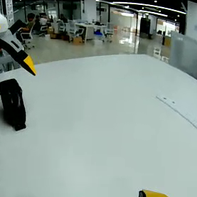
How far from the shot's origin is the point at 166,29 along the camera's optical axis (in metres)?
5.113

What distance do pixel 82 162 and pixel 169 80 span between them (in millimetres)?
597

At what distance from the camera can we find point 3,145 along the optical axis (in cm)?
23.2

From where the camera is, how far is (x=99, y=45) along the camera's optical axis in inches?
172.60

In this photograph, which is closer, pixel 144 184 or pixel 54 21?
pixel 144 184

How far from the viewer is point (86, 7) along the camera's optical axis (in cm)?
507.5

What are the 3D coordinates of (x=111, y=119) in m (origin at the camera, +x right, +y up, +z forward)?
(0.030, -0.047, 0.349)

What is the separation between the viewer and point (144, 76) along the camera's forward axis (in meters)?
0.632

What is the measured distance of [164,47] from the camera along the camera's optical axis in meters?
5.034

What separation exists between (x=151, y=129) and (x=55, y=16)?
6.006 m

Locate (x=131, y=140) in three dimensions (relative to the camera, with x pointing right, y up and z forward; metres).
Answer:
(0.072, -0.083, 0.300)

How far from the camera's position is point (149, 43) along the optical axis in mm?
5067

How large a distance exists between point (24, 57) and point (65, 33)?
4738 millimetres

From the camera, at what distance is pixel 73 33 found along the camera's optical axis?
4314 mm

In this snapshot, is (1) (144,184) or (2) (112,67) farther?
(2) (112,67)

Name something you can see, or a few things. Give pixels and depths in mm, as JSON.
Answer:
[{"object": "tape measure", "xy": [13, 102], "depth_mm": 273}]

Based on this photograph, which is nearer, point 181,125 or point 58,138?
point 58,138

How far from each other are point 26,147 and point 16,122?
6.5 cm
